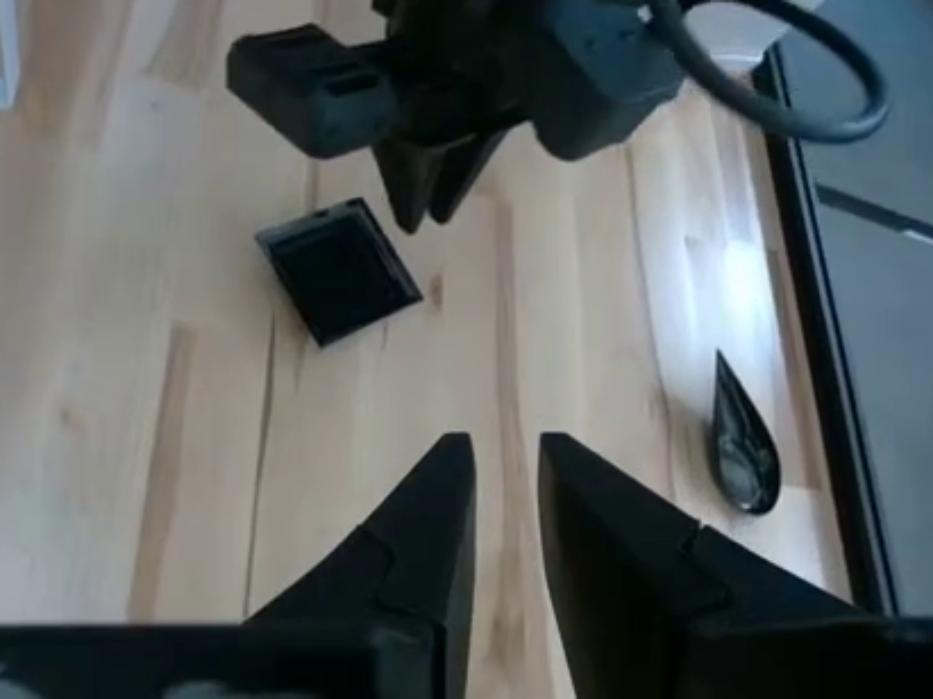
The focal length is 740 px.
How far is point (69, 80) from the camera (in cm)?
34.5
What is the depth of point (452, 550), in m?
0.069
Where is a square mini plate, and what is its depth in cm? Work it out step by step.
Location: (343, 273)
Edge pixels: (310, 215), (370, 322)
Size in pixels = sqrt((370 - 310)**2 + (322 - 215)**2) = 123 px
Physical size ~ 6.2 cm
Distance from the camera = focal length * physical size / size in pixels = 740 * 6.2 / 123 = 37.3 cm
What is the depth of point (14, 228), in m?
0.311
